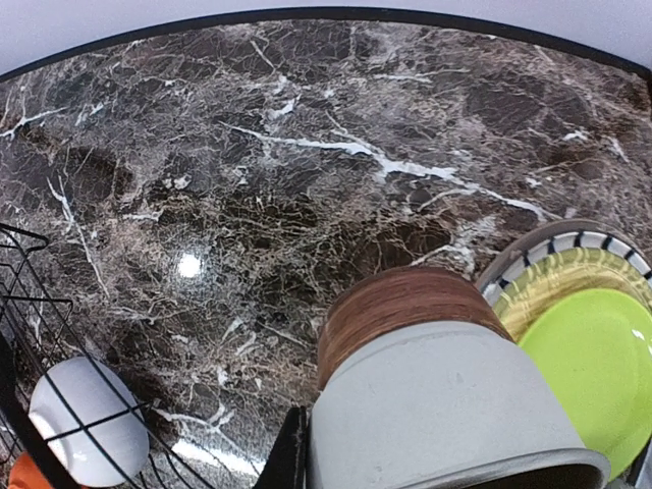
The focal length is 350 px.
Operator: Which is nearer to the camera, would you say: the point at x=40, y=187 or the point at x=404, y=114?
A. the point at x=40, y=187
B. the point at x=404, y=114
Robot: B
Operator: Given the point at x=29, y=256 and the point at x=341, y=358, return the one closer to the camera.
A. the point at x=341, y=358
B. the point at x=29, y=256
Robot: A
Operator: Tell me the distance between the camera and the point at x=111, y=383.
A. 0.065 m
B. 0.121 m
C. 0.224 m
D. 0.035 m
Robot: C
